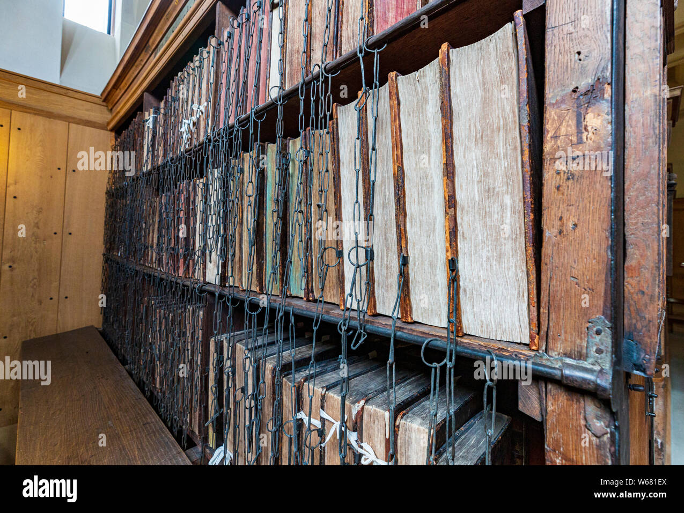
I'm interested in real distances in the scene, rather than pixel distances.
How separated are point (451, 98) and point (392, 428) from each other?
0.48 meters

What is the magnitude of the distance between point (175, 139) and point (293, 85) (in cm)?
79

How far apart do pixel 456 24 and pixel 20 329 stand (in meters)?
2.73

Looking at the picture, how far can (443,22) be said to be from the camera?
0.44 metres

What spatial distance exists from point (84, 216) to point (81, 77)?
3.52 feet

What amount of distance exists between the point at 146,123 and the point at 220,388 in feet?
4.64

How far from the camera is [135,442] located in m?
0.97

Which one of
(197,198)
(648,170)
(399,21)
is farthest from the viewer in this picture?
(197,198)

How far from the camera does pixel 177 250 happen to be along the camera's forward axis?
1134mm

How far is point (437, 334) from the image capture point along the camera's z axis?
419mm

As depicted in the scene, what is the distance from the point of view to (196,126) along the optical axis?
3.45 ft

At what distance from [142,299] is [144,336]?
0.69ft

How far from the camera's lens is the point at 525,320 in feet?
1.18

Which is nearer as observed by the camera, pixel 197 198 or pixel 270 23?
pixel 270 23

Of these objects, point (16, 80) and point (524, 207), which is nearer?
point (524, 207)

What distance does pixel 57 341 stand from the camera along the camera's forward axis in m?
1.83

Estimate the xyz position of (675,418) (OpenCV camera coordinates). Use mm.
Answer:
(2254, 1093, 1959)

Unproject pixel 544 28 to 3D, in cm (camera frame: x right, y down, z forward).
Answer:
(27, -30, 38)

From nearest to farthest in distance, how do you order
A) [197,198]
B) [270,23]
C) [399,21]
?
[399,21] → [270,23] → [197,198]

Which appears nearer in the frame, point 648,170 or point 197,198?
point 648,170

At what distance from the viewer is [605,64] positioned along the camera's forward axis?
314mm

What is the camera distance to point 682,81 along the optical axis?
10.3 ft

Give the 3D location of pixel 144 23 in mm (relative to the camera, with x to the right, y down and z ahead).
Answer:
(-906, -1071, 1353)
